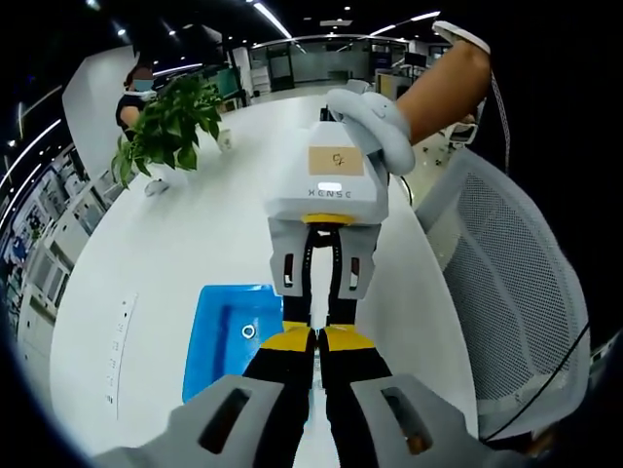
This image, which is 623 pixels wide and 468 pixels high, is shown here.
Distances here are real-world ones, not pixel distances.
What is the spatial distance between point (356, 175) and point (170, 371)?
0.347 m

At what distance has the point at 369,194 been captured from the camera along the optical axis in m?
0.087

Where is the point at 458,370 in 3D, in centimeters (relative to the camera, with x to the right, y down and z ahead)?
(18.5, 17.6, 17.3)

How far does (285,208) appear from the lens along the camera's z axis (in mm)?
95

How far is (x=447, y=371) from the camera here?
0.582ft

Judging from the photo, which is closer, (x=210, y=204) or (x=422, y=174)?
(x=210, y=204)

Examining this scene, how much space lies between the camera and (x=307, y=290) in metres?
0.161

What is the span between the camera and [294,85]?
4947 mm

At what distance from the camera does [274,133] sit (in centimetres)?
75.8

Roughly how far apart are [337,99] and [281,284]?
134 millimetres

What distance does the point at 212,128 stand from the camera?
19.19 inches

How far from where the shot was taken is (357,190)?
0.087 meters

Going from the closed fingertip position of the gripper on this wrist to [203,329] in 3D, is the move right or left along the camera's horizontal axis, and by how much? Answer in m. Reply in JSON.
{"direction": "left", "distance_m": 0.147}

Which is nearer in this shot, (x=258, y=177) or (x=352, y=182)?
(x=352, y=182)

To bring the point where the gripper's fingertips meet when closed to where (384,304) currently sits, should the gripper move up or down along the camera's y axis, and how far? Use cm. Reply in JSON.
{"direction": "down", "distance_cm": 3.6}

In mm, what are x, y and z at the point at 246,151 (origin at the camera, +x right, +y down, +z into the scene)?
(-243, -294, 654)

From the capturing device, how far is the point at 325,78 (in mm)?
4756

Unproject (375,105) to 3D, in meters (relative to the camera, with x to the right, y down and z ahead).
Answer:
(0.029, -0.062, 0.082)

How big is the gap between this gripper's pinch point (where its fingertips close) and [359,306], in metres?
0.161

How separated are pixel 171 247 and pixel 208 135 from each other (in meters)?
0.860

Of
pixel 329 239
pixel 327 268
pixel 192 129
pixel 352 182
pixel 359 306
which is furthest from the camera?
pixel 192 129

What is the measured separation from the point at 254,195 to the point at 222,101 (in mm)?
329

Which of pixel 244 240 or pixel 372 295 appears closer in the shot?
pixel 372 295

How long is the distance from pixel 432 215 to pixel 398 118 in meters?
0.324

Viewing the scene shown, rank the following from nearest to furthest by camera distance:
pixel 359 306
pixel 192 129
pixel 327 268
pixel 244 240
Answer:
pixel 359 306, pixel 327 268, pixel 244 240, pixel 192 129

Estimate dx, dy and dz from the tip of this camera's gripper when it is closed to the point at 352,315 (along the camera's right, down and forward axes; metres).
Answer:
(0.026, 0.006, 0.040)

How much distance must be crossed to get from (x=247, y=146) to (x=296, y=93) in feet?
16.225
